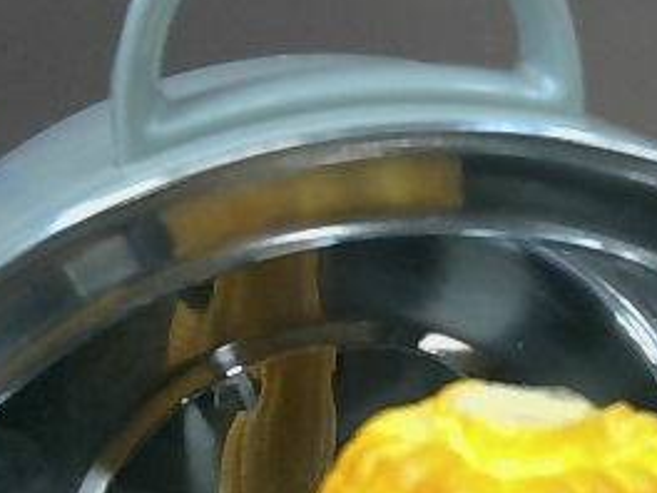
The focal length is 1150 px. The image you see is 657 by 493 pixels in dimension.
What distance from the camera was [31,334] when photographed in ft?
0.543

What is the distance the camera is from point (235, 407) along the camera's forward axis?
0.886 ft

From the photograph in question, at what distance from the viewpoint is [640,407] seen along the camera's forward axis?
0.258 meters

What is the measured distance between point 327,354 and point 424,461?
15.3cm

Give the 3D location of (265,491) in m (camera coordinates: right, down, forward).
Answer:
(-0.015, 0.059, 0.275)

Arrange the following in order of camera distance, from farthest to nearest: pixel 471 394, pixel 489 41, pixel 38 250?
pixel 489 41 → pixel 38 250 → pixel 471 394

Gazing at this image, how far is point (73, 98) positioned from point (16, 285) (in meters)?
0.135

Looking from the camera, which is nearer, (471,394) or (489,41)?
(471,394)

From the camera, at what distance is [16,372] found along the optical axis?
6.60 inches

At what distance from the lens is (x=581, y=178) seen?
17.3 centimetres

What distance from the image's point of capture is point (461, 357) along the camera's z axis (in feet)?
0.880

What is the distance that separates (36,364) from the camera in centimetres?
16.9

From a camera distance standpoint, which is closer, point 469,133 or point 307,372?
point 469,133

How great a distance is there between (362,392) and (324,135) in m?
0.118

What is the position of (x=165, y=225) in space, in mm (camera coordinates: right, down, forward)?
(-23, -3, 164)

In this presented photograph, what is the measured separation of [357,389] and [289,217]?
10.9 centimetres

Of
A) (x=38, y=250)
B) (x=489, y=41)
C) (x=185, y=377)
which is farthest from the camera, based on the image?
(x=489, y=41)

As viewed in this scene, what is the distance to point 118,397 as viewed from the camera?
260mm

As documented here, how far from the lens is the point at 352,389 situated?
0.271 m

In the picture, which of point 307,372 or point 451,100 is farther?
point 307,372

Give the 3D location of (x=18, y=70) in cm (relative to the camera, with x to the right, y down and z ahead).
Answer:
(-7.3, -4.1, 28.6)

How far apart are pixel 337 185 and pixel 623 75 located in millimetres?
167
